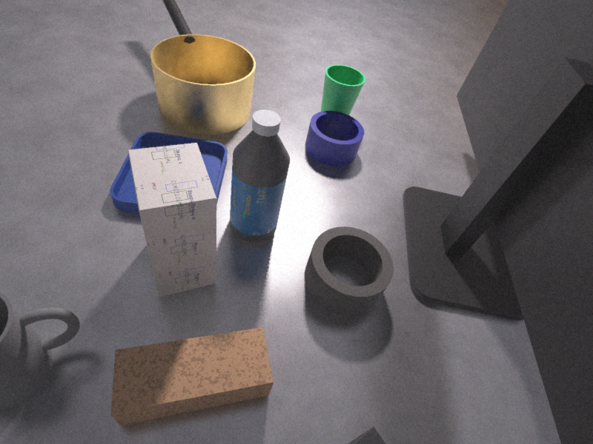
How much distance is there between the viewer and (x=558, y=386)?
1.065ft

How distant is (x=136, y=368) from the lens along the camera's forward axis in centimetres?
33.7

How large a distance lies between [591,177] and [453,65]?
783 millimetres

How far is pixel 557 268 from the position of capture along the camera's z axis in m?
0.355

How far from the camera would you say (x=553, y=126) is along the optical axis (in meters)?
0.369

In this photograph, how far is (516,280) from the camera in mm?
410

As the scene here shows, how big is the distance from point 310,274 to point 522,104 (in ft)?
1.142

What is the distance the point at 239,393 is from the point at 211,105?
43.4 centimetres

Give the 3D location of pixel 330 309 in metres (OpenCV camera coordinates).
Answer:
(0.042, 0.108, 0.453)

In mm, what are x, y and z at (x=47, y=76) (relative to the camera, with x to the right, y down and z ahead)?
(-449, -263, 664)

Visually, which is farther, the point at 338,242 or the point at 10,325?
the point at 338,242

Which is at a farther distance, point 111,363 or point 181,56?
point 181,56

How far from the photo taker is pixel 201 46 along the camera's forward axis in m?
0.678

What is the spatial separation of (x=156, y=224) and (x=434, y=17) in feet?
4.180

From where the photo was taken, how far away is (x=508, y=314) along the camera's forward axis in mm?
487

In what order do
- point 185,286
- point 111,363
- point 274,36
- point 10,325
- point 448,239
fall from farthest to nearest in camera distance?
point 274,36
point 448,239
point 185,286
point 111,363
point 10,325

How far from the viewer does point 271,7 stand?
1.049 m
